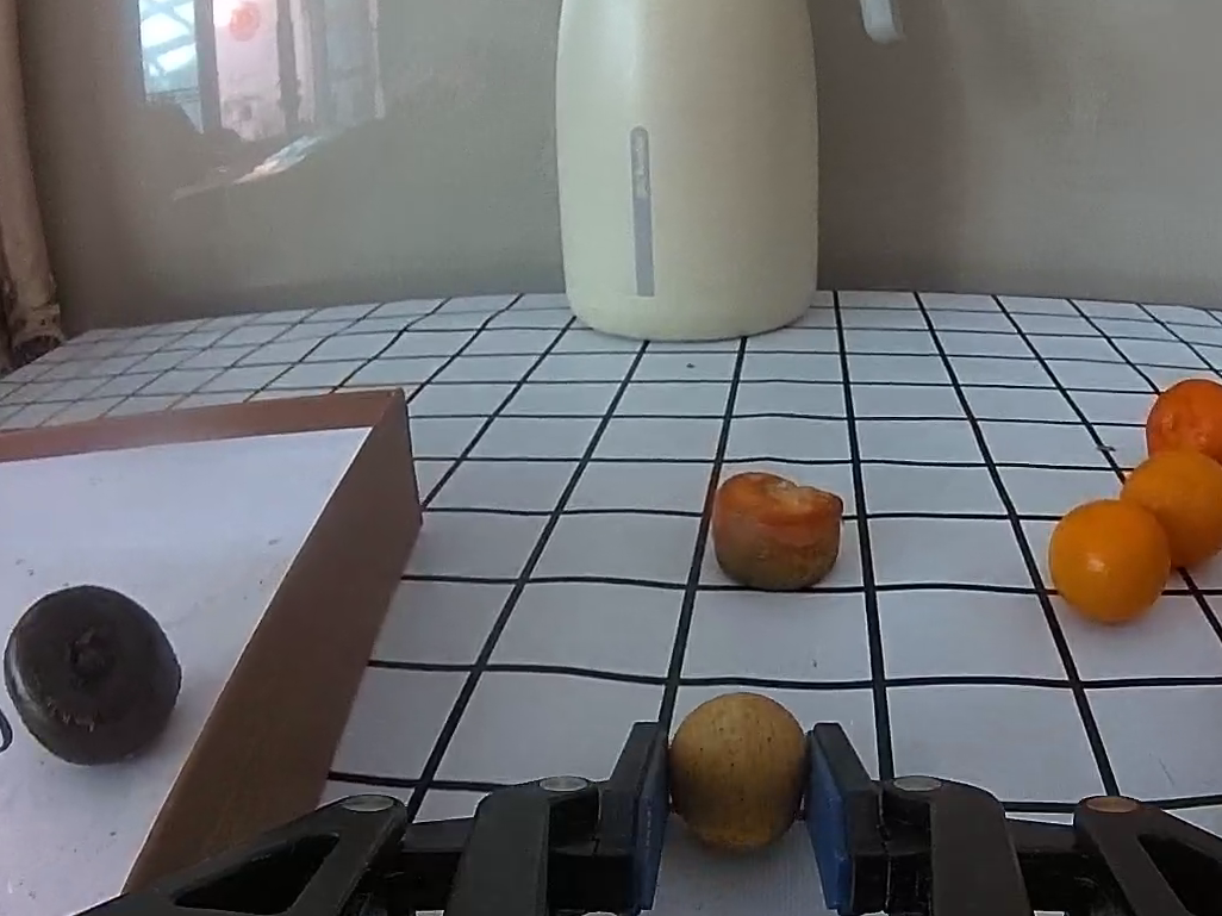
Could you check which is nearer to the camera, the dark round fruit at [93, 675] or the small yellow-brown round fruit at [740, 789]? the small yellow-brown round fruit
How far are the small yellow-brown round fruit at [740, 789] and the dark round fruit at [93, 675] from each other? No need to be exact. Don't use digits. fourteen centimetres
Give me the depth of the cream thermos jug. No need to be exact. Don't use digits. thirty-seven centimetres
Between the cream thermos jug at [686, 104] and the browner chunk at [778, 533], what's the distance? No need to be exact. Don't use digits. twenty-four centimetres
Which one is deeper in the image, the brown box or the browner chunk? the browner chunk
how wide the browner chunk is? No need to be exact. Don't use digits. three centimetres
